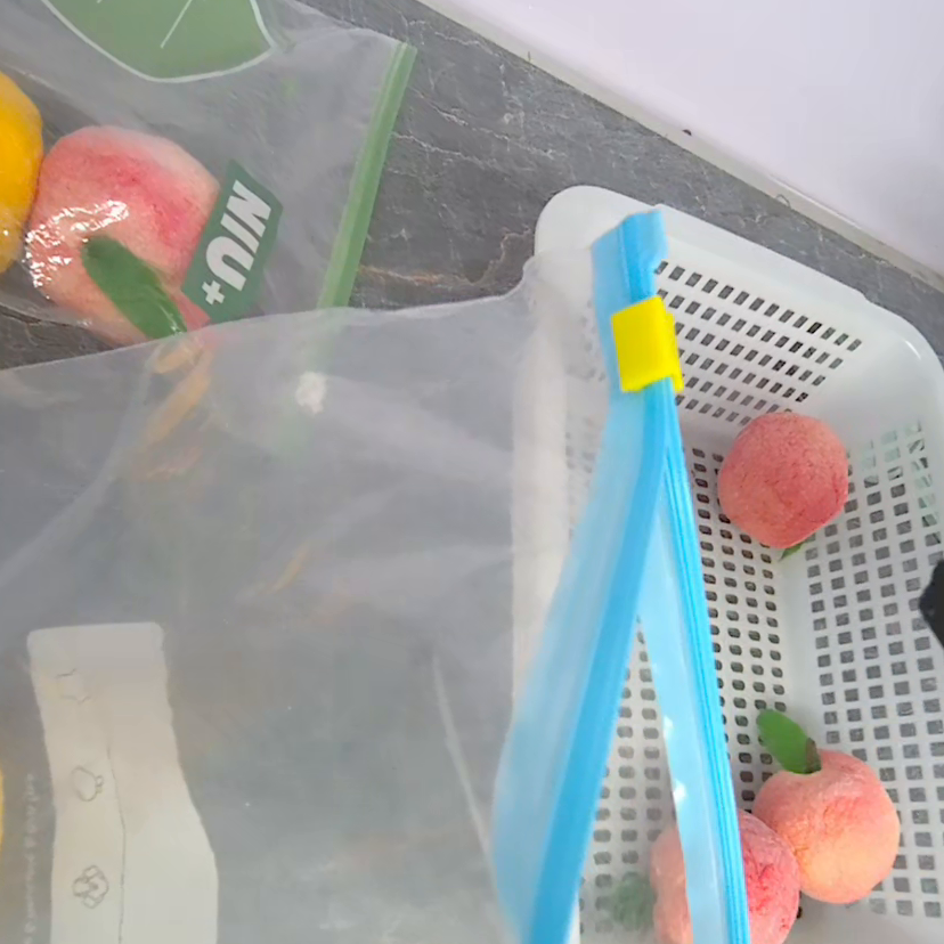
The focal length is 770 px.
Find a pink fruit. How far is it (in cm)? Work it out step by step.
Pixel: (784, 470)
Edge pixels: (733, 444), (836, 513)
Apparent span = √((836 − 733)² + (513 − 444)²) = 124 px
True span ≈ 6.7 cm
Distance = focal length × true span ÷ apparent span = 770 × 6.7 ÷ 124 = 41.6 cm
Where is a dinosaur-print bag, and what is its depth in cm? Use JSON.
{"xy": [17, 90], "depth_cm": 27.8}
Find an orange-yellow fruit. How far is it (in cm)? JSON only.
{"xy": [830, 807], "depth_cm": 36.6}
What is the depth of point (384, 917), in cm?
32.0
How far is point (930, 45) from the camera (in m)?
0.52
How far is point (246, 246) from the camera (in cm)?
30.5
